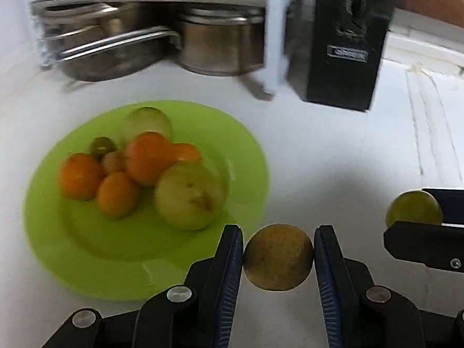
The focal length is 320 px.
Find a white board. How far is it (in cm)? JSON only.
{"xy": [279, 23], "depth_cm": 30.4}
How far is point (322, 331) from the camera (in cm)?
18.6
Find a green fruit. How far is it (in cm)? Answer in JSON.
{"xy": [412, 208], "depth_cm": 14.4}
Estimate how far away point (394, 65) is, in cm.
48.9
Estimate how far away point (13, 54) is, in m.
0.363
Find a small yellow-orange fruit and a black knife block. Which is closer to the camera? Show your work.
Small yellow-orange fruit: at (277, 256), depth ≈ 11.6 cm
Black knife block: at (349, 27), depth ≈ 32.1 cm
Compare the depths: 11.6 < 32.1
Answer: small yellow-orange fruit
